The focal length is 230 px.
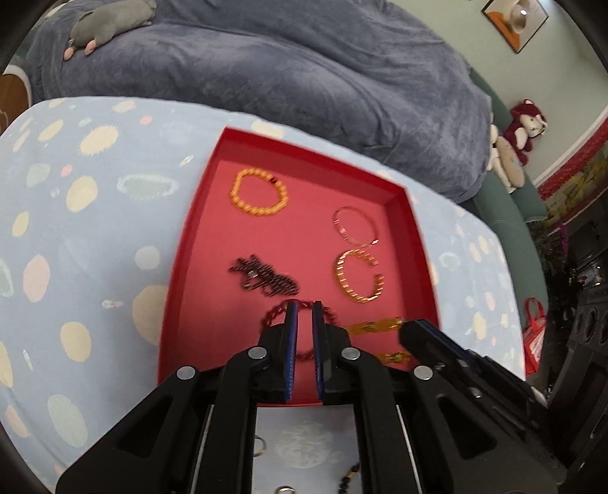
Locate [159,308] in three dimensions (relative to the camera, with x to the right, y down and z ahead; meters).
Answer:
(-0.116, 0.049, 0.156)

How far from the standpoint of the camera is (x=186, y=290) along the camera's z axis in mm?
171

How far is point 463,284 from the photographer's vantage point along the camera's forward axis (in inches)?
13.08

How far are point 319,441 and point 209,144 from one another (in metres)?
0.34

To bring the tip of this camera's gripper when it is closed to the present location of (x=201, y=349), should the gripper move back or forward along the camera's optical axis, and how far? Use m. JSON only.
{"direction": "forward", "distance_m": 0.025}

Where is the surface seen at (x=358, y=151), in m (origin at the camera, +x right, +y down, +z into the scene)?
(0.199, -0.355, 0.804)

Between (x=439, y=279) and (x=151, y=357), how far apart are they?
36.7 centimetres

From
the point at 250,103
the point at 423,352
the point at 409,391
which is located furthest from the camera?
the point at 250,103

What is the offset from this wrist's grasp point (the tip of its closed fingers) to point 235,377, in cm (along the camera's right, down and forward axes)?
(-2.2, 0.8, -6.5)

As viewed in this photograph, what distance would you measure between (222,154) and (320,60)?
0.77m

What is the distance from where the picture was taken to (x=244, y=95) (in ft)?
1.92

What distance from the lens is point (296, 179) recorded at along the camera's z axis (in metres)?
0.28

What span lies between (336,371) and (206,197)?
0.652 feet

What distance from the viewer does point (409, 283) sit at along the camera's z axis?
0.25 meters

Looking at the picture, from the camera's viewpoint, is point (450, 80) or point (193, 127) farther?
point (450, 80)

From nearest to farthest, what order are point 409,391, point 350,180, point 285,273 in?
point 409,391 → point 285,273 → point 350,180

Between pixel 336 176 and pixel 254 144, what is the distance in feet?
0.34

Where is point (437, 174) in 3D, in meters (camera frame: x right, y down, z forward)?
(0.578, -0.318, 0.869)

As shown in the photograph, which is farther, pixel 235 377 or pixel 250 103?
pixel 250 103

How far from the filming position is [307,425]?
0.16 metres

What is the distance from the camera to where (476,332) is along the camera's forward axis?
294mm

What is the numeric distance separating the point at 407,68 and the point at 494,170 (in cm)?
99.5

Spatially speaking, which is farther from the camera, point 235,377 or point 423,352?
point 423,352

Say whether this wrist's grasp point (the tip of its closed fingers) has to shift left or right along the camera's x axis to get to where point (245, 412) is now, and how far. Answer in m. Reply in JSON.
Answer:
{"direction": "left", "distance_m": 0.016}

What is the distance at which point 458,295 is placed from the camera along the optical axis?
313mm

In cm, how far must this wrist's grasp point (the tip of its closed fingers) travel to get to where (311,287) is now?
9.0

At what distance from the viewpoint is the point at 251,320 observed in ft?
0.60
